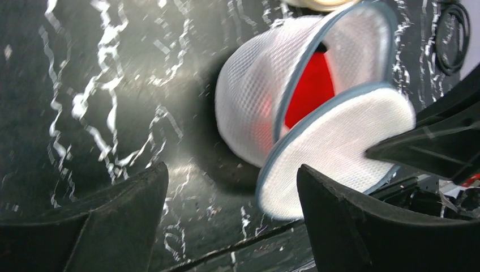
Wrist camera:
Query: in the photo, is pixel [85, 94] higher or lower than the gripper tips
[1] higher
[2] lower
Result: [1]
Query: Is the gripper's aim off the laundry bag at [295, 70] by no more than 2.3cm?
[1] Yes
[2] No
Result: [2]
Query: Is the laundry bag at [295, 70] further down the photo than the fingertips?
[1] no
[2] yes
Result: [1]
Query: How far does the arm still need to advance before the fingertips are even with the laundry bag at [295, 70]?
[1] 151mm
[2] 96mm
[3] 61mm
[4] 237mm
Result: [3]
